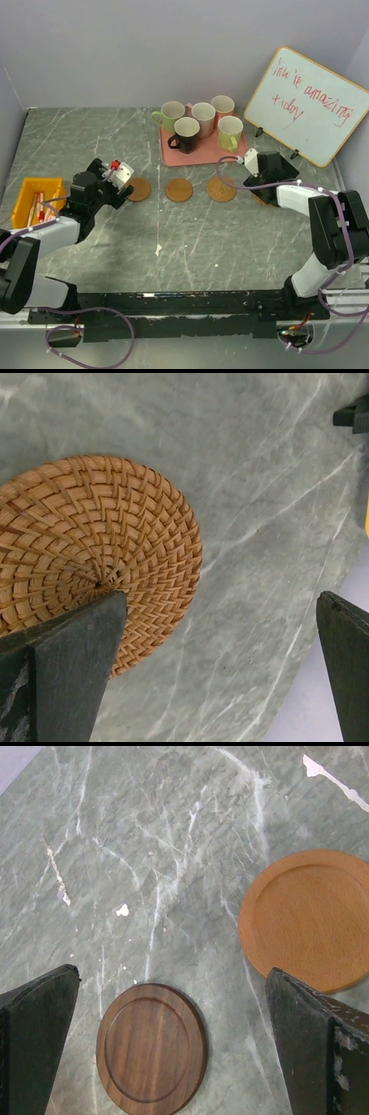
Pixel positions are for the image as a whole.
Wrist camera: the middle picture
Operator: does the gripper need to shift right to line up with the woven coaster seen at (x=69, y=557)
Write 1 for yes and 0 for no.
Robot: 0
